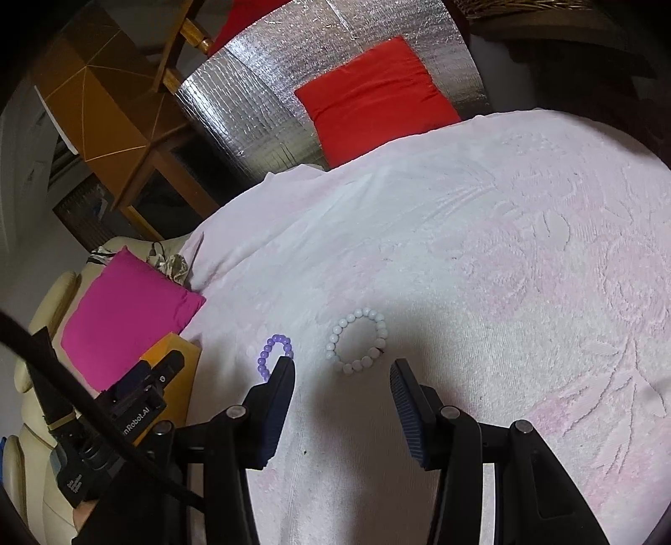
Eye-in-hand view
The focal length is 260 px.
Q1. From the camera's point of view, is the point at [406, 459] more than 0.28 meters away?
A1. No.

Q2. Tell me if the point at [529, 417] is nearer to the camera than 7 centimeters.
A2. No.

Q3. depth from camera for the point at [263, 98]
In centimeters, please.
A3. Roughly 68.2 centimeters.

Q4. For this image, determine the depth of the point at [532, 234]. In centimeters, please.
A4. Roughly 19.4 centimeters.

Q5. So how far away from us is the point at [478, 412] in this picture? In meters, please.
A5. Roughly 0.144 meters.

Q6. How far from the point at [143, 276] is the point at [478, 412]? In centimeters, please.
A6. Roughly 73.1 centimeters.

